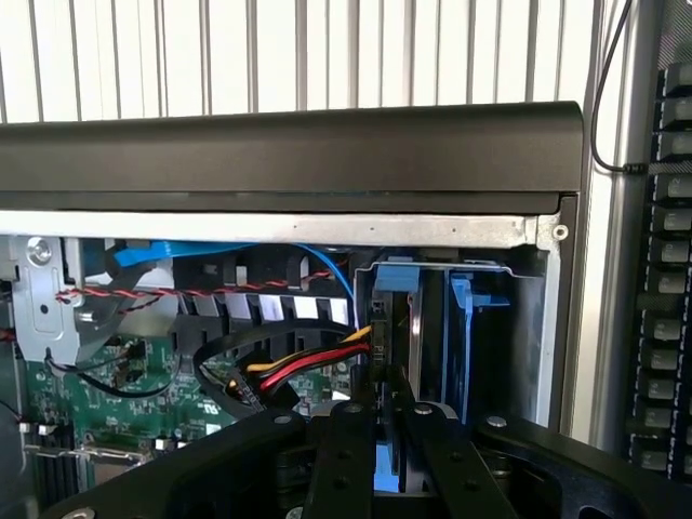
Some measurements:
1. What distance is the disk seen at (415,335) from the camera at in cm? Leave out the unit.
17.5
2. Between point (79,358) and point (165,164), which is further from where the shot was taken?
point (79,358)
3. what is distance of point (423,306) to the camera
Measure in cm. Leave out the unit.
19.7
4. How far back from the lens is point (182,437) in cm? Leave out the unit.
36.1
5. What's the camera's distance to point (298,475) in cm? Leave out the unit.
9.2
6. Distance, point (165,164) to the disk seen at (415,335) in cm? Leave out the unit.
12.0
